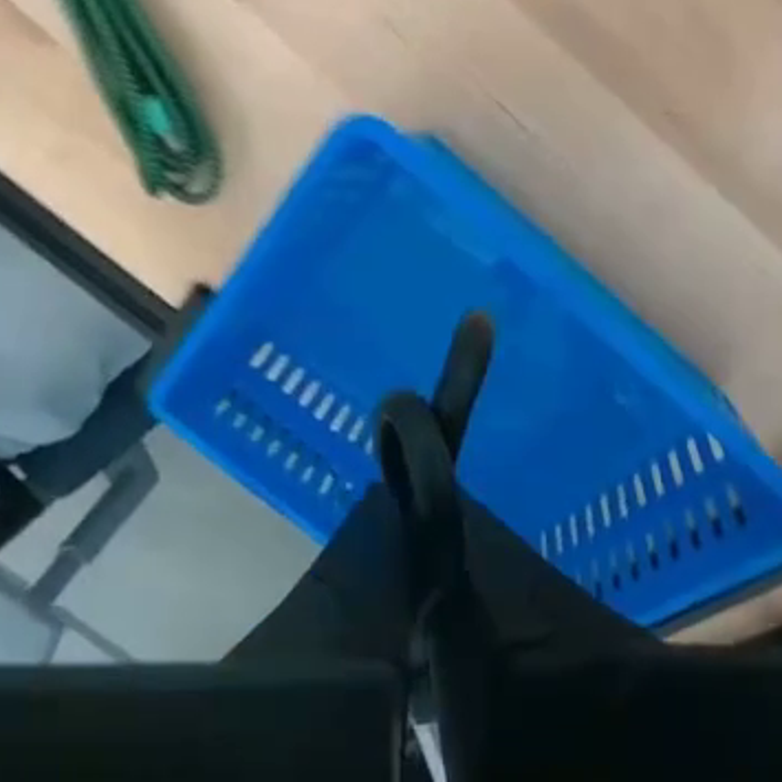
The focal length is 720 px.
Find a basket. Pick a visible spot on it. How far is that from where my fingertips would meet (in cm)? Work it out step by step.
Where the fingertips would meet: at (409, 511), depth: about 10.9 cm
Basket: at (589, 465), depth: about 24.8 cm
Forward = object depth - fingertip depth = 24.8 - 10.9 = 13.9 cm
Right of the fingertips: about 7.6 cm
Down from the fingertips: about 0.8 cm
Total distance = sqrt(forward^2 + right^2 + down^2) = sqrt(13.9^2 + 7.6^2 + 0.8^2) = 15.9 cm
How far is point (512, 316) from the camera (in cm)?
23.0
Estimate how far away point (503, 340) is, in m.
0.235
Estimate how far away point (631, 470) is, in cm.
24.1
